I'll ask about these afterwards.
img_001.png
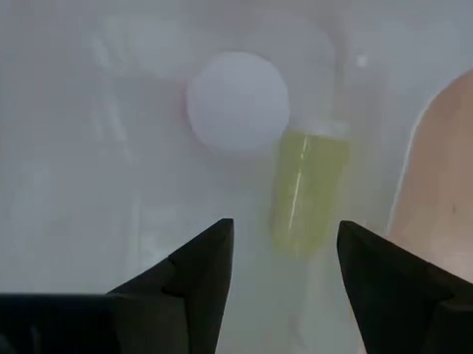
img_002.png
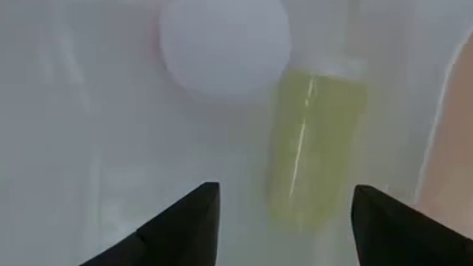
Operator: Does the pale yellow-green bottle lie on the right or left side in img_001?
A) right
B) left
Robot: A) right
